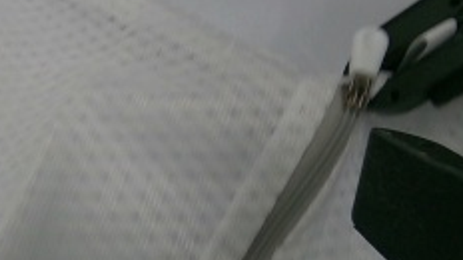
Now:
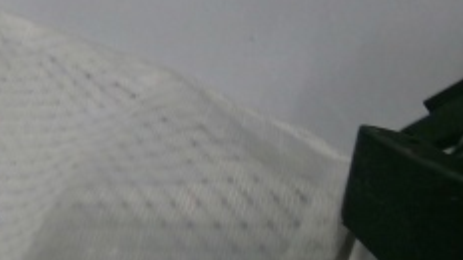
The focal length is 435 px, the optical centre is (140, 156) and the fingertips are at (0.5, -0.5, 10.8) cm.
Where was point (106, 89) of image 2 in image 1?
[103, 22]
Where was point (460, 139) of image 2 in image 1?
[406, 49]
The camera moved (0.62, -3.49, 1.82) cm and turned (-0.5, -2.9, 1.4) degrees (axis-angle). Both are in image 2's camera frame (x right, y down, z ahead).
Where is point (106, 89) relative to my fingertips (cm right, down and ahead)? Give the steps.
In image 1: (103, 22)
Lens distortion: small
Corrected for the turn = (103, 22) rotated by (0.5, 2.9, -1.4) degrees = (122, 19)
Disparity in y = 19 - 89 = -70 px
Pixels from centre = 19 - 156 = -137 px
Depth = (focal length * move down - pixels from centre * move ahead) / disparity = (435 * (-3.49) - (-137) * 1.82) / (-70) = (-1518.15 - (-249.34)) / (-70) = -1268.81 / (-70) = 18.1 cm
Right of the camera = (x - centre x) * depth / focal length = (106 - 140) * 18.1 / 435 = -1.4 cm
Down from the camera = (y - centre y) * depth / focal length = (89 - 156) * 18.1 / 435 = -2.8 cm
Offset = (right, down, depth) - fingertips = (-1.4, -2.8, 18.1) - (0.5, -0.5, 10.8) = (-1.9, -2.3, 7.3) cm
Would the fingertips close on that exact spot? no
